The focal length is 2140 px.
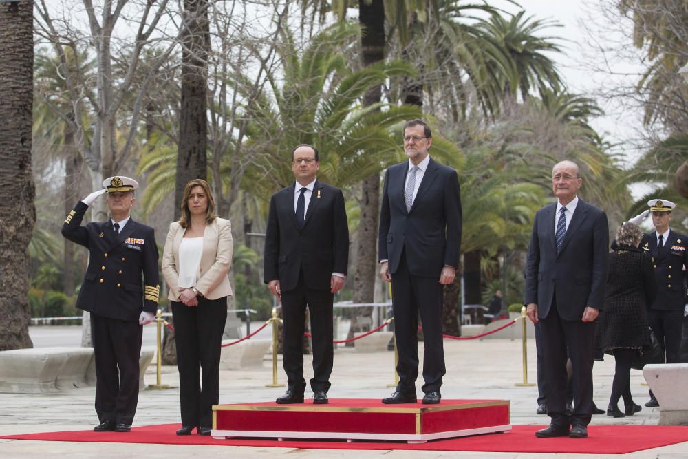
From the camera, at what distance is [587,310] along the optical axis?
15.9 m

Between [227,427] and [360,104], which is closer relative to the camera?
[227,427]

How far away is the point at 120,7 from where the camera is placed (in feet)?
116

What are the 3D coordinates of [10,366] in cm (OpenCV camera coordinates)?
(-443, 182, 2842)

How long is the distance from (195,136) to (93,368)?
10.0m

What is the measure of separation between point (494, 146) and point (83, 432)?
5778cm

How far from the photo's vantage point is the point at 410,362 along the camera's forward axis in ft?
54.0

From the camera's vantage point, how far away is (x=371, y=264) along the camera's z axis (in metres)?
55.4

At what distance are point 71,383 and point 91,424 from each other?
9.13 meters

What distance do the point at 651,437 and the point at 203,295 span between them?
12.2ft

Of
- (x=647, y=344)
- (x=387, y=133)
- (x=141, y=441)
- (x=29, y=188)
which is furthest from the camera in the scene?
(x=387, y=133)

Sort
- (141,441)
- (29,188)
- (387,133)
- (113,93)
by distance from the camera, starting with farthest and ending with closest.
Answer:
(387,133)
(113,93)
(29,188)
(141,441)

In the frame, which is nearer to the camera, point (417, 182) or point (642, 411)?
point (417, 182)

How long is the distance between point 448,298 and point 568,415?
1973 inches

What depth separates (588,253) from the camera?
16.3m

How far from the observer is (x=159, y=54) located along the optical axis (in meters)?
39.8

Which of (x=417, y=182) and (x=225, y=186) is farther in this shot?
(x=225, y=186)

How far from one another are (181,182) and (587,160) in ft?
135

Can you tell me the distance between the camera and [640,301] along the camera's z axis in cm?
2106

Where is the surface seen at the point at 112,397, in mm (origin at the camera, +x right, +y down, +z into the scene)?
(-1988, 1442, 18375)

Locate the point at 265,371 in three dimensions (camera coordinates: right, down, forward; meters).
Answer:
(-1.44, 2.62, 39.37)

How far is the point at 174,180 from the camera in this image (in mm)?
55062

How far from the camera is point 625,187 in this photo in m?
55.5
